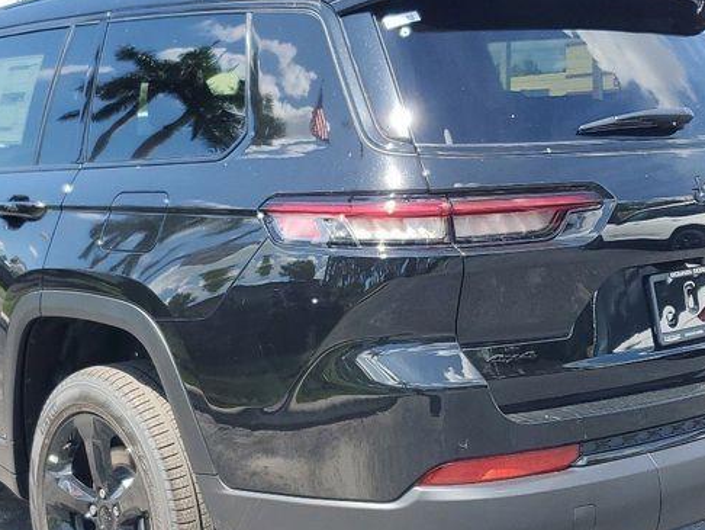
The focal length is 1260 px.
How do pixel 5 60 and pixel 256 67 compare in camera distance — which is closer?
pixel 256 67

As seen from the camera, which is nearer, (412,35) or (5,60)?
(412,35)

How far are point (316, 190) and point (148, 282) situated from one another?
551 millimetres

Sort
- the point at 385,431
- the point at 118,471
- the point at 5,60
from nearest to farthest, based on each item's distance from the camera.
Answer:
the point at 385,431 → the point at 118,471 → the point at 5,60

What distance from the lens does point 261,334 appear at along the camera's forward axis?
287 cm

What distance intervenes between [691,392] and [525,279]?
0.63 metres

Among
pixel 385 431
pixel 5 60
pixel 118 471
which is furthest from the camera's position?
pixel 5 60

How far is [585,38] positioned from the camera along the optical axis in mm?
3316

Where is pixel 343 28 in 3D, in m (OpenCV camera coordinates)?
(-0.02, -0.56, 3.01)

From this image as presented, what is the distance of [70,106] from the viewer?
3.73 meters

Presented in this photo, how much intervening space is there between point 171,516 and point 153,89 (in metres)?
1.17

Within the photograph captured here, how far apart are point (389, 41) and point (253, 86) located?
38 cm

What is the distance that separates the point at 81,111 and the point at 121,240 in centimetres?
61

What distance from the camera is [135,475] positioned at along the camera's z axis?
3282mm

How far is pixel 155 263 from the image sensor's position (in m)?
3.13

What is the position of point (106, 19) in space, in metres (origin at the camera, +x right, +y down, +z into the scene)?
(-0.73, -0.73, 3.72)

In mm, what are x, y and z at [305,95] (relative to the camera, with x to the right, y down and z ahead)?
(-113, -404, 3014)

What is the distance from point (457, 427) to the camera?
2.72 m

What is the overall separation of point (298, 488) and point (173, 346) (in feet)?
1.57

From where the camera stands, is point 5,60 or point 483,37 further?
point 5,60

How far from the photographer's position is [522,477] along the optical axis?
9.24 ft

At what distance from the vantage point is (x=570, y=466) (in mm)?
2882

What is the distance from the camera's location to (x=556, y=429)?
2852mm
